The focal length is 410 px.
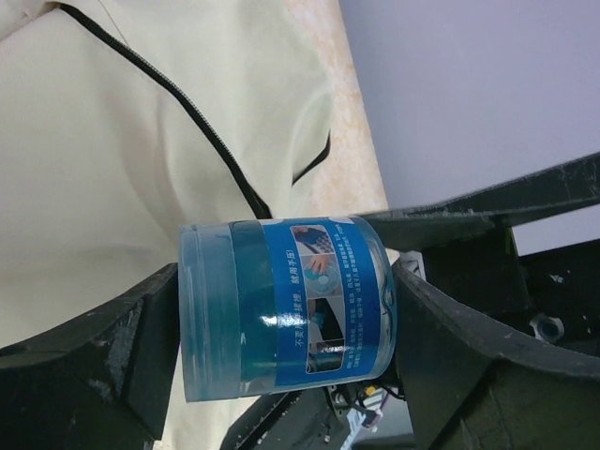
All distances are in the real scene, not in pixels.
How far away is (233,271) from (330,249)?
3.4 centimetres

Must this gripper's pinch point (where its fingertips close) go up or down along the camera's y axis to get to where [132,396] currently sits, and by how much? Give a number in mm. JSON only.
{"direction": "down", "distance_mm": 21}

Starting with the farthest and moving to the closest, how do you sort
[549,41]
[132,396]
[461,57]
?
[461,57] → [549,41] → [132,396]

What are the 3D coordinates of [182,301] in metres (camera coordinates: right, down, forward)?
(-0.037, 0.024, 0.124)

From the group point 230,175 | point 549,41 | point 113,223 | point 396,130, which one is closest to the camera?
point 113,223

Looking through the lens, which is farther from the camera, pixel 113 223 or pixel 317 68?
pixel 317 68

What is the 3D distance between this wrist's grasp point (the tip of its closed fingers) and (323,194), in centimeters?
46.6

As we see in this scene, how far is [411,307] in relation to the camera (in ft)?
0.39

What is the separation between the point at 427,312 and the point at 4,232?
0.16m

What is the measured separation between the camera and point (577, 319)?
189mm

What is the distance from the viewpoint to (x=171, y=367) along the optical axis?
0.413ft

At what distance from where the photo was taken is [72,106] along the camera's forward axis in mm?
189

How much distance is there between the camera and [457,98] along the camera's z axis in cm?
72.5

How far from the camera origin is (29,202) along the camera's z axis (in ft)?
0.55

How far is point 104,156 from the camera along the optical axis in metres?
0.19

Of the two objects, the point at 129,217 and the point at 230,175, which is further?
the point at 230,175

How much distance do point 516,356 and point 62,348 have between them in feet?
0.26

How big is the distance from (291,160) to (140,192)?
19.4cm

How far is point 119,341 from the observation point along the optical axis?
0.286ft

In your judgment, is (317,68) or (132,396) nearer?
(132,396)

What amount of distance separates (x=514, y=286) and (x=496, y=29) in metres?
0.62

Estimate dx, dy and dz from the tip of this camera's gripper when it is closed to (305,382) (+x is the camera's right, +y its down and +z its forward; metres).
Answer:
(0.006, 0.033, -0.015)

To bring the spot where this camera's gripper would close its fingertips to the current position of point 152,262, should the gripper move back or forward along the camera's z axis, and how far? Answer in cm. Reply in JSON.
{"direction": "forward", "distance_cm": 4.3}

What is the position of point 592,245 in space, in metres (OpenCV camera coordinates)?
(0.137, 0.009, 0.193)

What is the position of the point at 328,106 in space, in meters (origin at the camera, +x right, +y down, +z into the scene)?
(0.028, -0.116, 0.397)

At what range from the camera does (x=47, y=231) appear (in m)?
0.17

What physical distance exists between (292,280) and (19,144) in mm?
139
